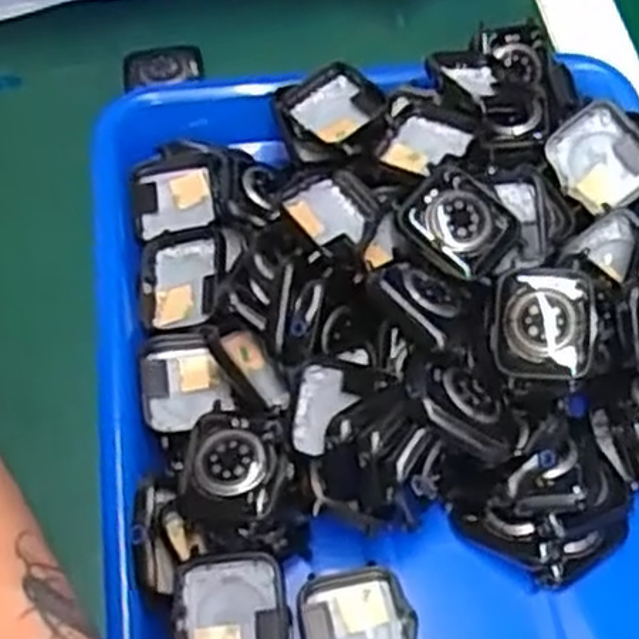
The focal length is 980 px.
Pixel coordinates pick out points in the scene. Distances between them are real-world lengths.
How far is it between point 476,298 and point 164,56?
0.22 m

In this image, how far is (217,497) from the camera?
337mm

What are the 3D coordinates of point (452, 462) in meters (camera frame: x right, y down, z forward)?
(0.048, 0.052, 0.352)

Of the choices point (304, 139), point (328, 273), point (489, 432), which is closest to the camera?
point (489, 432)

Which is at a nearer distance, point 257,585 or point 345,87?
point 257,585

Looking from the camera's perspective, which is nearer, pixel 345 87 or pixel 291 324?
pixel 291 324

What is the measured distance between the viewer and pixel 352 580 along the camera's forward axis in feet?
1.16

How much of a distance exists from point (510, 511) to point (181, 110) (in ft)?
0.78

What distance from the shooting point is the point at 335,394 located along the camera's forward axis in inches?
13.95

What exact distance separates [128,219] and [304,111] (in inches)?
3.53

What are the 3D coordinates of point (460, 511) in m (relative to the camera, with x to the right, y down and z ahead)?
(0.053, 0.072, 0.365)

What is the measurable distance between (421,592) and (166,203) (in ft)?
0.65

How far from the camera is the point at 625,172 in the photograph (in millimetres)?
402

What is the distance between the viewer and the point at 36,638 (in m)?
0.27

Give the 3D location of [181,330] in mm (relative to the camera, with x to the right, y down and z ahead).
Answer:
(-54, 4, 387)

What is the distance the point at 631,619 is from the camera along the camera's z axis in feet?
1.17

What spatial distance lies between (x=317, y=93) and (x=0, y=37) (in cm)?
16.8

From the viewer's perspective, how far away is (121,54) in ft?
1.61

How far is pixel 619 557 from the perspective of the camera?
1.208ft

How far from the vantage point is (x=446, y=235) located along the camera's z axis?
37.1 cm

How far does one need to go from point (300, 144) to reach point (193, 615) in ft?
0.64

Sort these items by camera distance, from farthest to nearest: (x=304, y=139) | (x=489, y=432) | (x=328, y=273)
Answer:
1. (x=304, y=139)
2. (x=328, y=273)
3. (x=489, y=432)

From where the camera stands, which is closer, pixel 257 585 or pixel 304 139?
pixel 257 585
